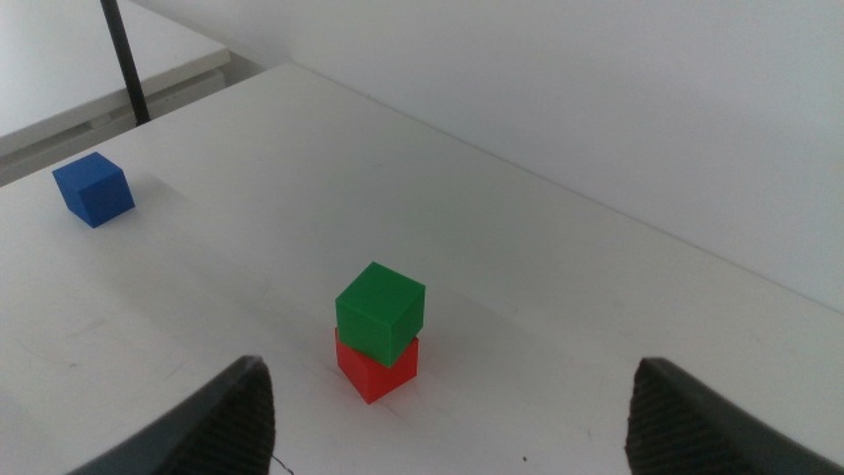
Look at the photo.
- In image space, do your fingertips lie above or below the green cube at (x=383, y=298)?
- In the shot, the fingertips are below the green cube at (x=383, y=298).
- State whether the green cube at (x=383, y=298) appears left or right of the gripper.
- Hmm, left.
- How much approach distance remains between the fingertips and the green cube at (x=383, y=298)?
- Around 30.7 cm forward.
